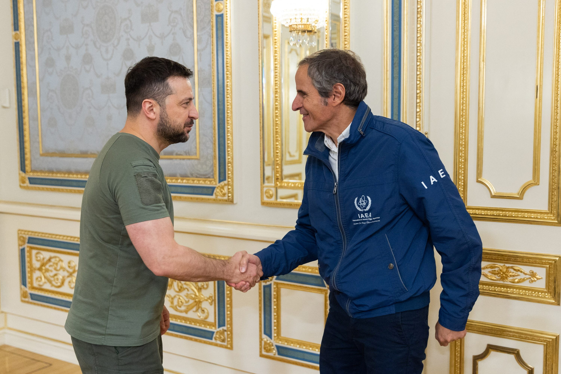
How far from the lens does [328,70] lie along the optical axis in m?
1.70

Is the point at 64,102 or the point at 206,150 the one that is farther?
the point at 64,102

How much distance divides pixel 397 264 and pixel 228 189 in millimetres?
1381

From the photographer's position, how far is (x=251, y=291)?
2.78m

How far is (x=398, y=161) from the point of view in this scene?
160 cm

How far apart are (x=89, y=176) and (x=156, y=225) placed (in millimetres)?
334

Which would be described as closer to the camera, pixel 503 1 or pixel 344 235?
pixel 344 235

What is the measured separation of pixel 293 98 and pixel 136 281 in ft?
4.28

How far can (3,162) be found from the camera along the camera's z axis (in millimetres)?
3770

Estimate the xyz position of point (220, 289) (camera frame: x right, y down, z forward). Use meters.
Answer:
(-0.34, 0.58, 2.87)

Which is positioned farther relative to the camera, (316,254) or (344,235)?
(316,254)

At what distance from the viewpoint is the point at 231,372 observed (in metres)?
2.87

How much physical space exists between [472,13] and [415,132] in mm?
849

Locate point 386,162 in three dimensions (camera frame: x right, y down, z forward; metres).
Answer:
(0.34, -0.08, 1.61)

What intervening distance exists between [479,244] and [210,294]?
1759 millimetres

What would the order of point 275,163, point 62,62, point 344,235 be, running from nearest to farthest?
point 344,235 → point 275,163 → point 62,62

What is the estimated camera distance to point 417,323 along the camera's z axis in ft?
5.29

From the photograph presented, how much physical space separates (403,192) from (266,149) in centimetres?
117

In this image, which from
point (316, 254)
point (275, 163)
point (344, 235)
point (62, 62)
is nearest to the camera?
point (344, 235)

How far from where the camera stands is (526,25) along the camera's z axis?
80.5 inches

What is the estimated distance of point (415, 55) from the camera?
7.39ft

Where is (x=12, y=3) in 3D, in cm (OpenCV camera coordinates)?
(-191, -130, 355)

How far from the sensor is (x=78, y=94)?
3330 millimetres
